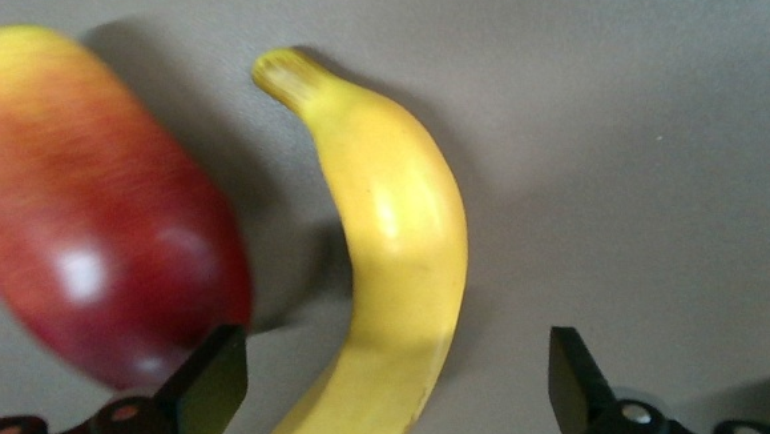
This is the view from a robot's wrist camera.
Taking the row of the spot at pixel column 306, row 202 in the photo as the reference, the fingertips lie below it.
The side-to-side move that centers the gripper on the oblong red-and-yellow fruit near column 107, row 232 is 7.7 cm left.
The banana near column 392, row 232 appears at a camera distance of 15.2 cm.
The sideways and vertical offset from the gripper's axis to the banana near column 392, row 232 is 0.0 cm left and 4.1 cm up.
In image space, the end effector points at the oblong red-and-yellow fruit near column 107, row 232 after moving up.
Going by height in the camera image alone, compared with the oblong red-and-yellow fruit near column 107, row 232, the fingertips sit lower.
